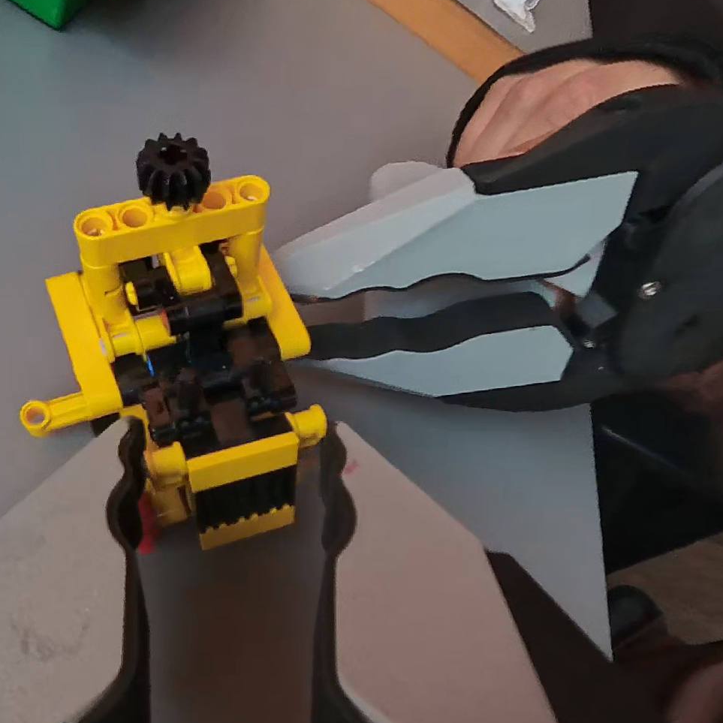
<question>What is the depth value of the black gear at x=173, y=170? Reply in plain English.</question>
<answer>Somewhere near 112 mm.</answer>
<question>Is the spot at pixel x=582, y=142 nearer to the point the photo was taken from than the spot at pixel x=557, y=707? (yes/no)</question>
<answer>No</answer>
<question>I want to know how far the spot at pixel x=1, y=353 is from the camera. Reply in plain English.</question>
<answer>It's about 157 mm away.</answer>
<question>From where the camera stands, is the spot at pixel x=58, y=646 or the spot at pixel x=437, y=296 closer? Reply in plain English.</question>
<answer>The spot at pixel x=58, y=646 is closer to the camera.</answer>
<question>Can you estimate how far the black gear at x=173, y=170 is from the spot at pixel x=58, y=646? Reply in plain English.</question>
<answer>It's about 83 mm.</answer>
<question>Estimate, in the real 3D scene, the distance from the spot at pixel x=557, y=707 to the spot at pixel x=158, y=274. Reply in plain English.</question>
<answer>Estimated: 103 mm.</answer>
<question>What's the distance from my viewpoint to the spot at pixel x=158, y=274? Reply in plain English.</question>
<answer>Depth: 125 mm.</answer>
<question>Camera-to-spot at pixel x=46, y=657 range? Reply in plain English.</question>
<answer>Roughly 63 mm from the viewpoint.</answer>
